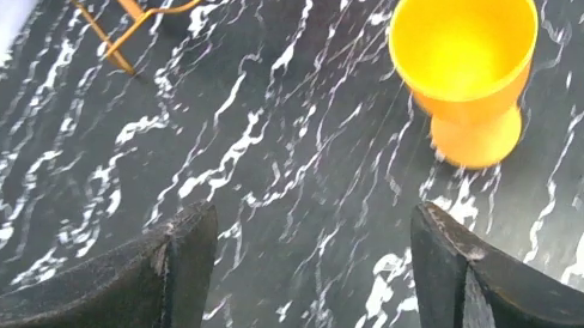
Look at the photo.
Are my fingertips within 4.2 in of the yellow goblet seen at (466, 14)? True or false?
false

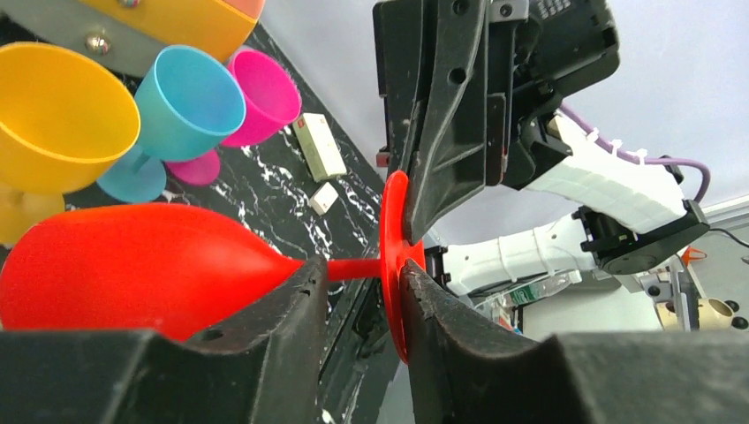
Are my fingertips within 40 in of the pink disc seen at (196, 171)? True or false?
true

